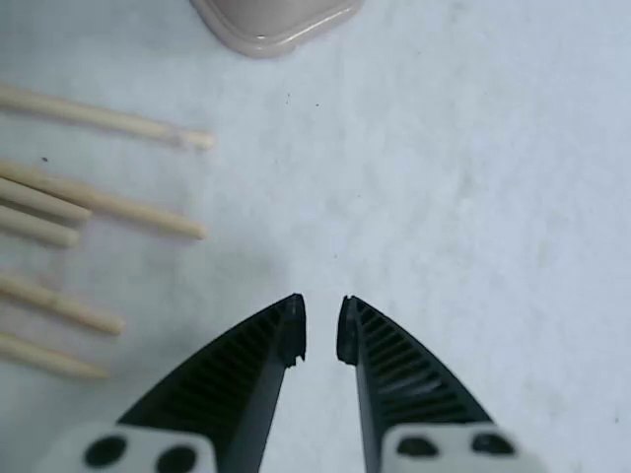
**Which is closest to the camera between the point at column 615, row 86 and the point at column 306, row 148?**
The point at column 306, row 148.

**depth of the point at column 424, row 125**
0.216 m.

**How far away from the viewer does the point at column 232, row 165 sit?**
0.188 m.

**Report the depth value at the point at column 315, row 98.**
0.202 m.

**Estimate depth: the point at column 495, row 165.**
0.225 m.

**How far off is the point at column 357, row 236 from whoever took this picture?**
0.199 m.

